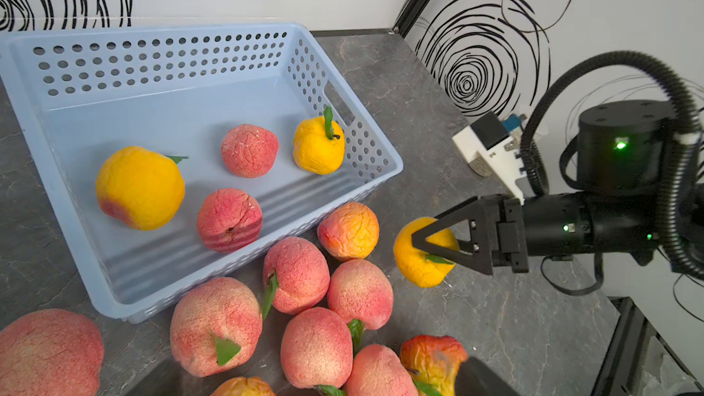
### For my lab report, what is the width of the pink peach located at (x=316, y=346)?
0.062 metres

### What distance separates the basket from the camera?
0.348 metres

